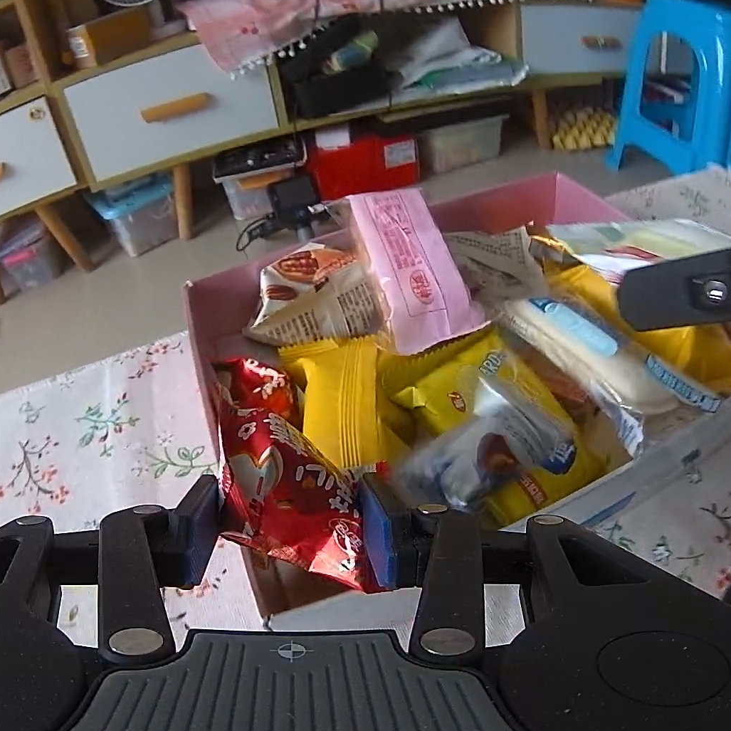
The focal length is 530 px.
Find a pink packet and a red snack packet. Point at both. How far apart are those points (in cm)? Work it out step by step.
Pink packet: pixel (428, 308), depth ≈ 20.4 cm
Red snack packet: pixel (290, 507), depth ≈ 12.7 cm
Gap in the image plane ≈ 7.8 cm
Depth gap = 20.4 − 12.7 = 7.7 cm
Total distance = √(gap in the image plane² + depth gap²) = √(7.8² + 7.7²) = 11.0 cm
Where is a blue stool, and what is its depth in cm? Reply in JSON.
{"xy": [693, 151], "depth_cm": 77.2}
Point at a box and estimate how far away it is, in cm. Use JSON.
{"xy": [112, 35], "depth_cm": 76.2}
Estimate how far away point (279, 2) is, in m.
0.802
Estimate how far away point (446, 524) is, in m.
0.094
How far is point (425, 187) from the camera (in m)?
1.065
